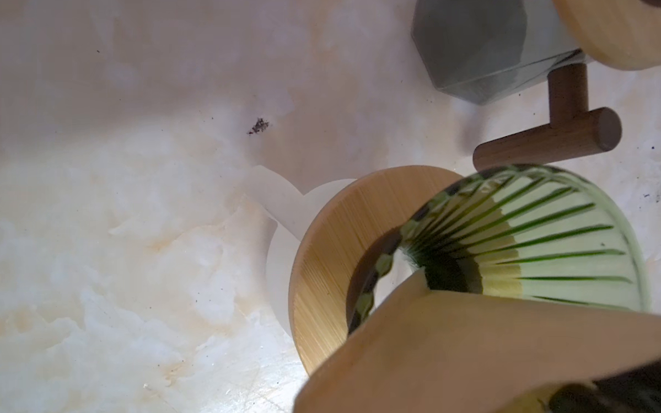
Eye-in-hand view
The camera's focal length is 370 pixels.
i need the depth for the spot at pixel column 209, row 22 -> 0.211 m.
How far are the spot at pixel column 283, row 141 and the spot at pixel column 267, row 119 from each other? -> 0.015 m.
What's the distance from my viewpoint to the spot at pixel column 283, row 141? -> 0.225 m.
